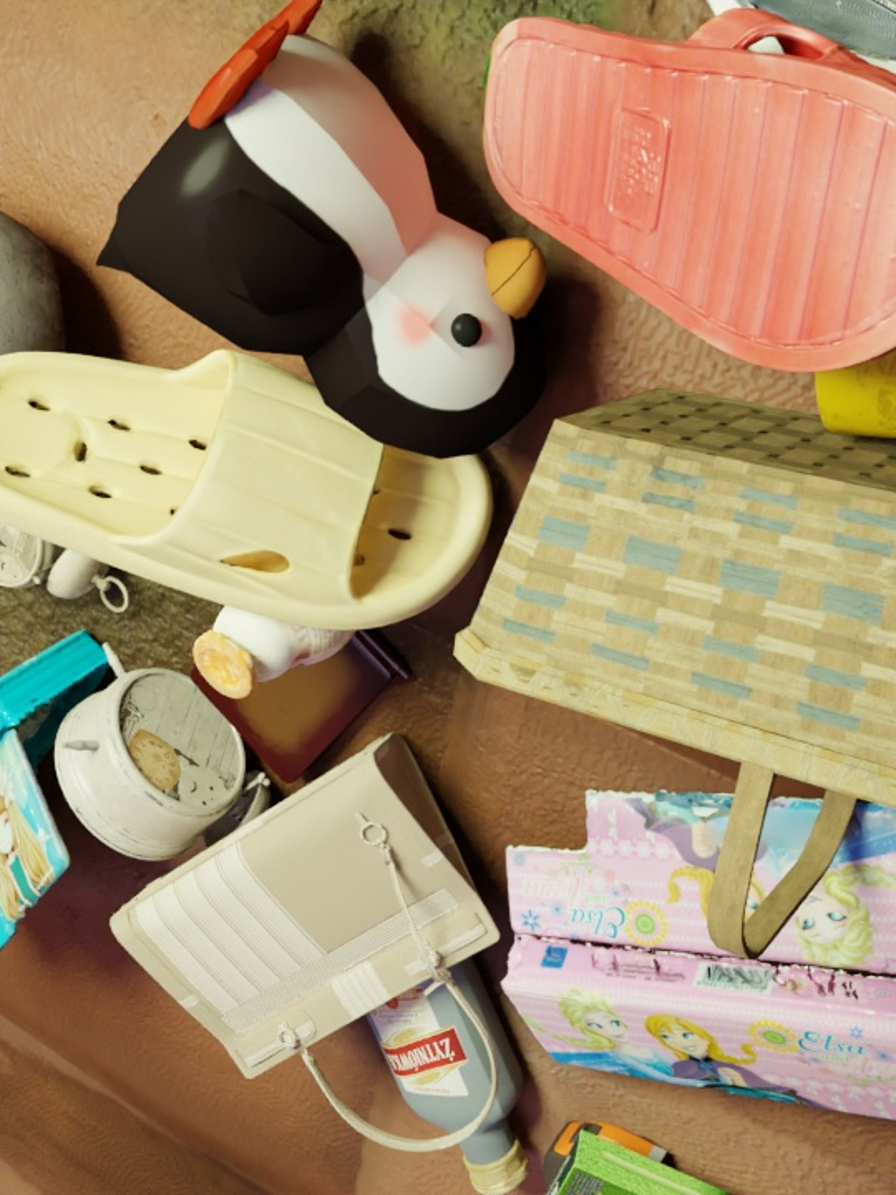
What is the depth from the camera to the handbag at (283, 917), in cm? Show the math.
Edges: (248, 821), (454, 1146)
Physical size across the view ≈ 20.3 cm
Apparent size = √((454 - 248)² + (1146 - 821)²) = 385 px
Focal length ≈ 1520 px
Depth = focal length × physical size / apparent size = 1520 × 20.3 / 385 = 80.1 cm
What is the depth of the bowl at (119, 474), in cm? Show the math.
Edges: (70, 464), (167, 464)
Physical size across the view ≈ 5.0 cm
Apparent size = 167 - 70 = 97 px
Depth = focal length × physical size / apparent size = 1520 × 5.0 / 97 = 78.4 cm
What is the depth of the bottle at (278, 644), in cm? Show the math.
Edges: (227, 557), (327, 659)
Physical size across the view ≈ 6.9 cm
Apparent size = √((327 - 227)² + (659 - 557)²) = 143 px
Depth = focal length × physical size / apparent size = 1520 × 6.9 / 143 = 73.3 cm
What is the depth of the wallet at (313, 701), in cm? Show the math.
Edges: (248, 747), (380, 635)
Physical size across the view ≈ 9.4 cm
Apparent size = √((380 - 248)² + (747 - 635)²) = 173 px
Depth = focal length × physical size / apparent size = 1520 × 9.4 / 173 = 82.6 cm
